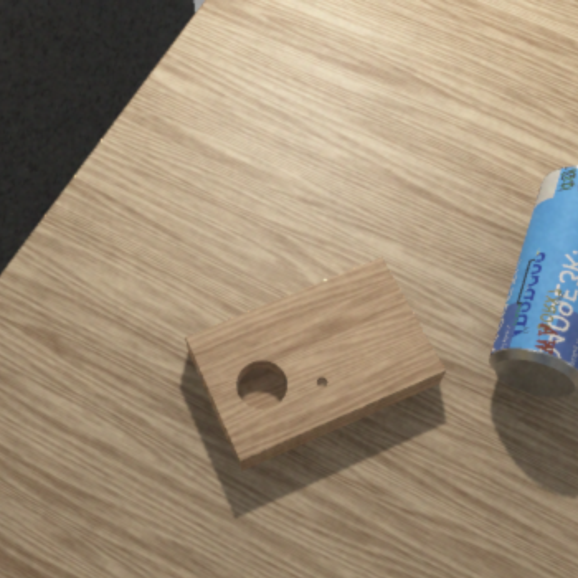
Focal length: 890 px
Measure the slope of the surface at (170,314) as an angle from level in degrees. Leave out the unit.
0
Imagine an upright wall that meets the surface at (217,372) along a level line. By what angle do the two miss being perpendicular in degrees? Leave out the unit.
0
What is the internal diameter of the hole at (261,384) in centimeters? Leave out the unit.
2.9
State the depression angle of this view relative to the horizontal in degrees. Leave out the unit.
65
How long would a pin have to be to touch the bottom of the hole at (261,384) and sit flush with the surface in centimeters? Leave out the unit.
1.3
